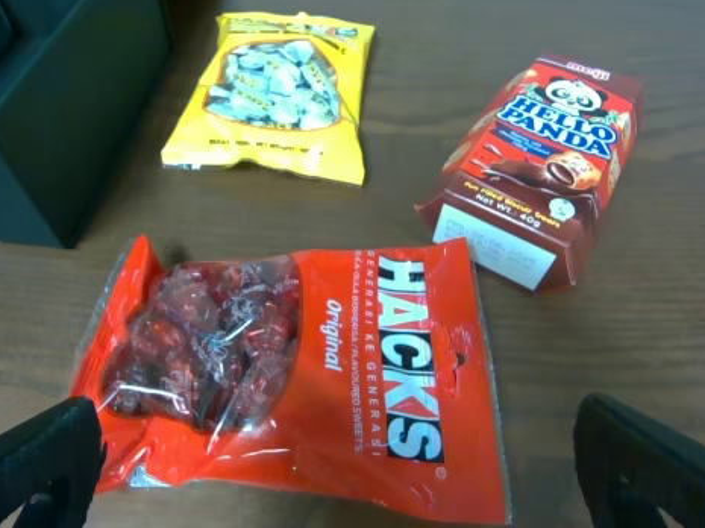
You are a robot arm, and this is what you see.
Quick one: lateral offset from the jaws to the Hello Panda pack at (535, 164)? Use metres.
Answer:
right 0.097m
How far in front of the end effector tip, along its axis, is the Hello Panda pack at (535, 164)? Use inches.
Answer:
around 6.3in
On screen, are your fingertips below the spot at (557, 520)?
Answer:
no
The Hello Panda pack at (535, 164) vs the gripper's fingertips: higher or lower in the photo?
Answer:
higher
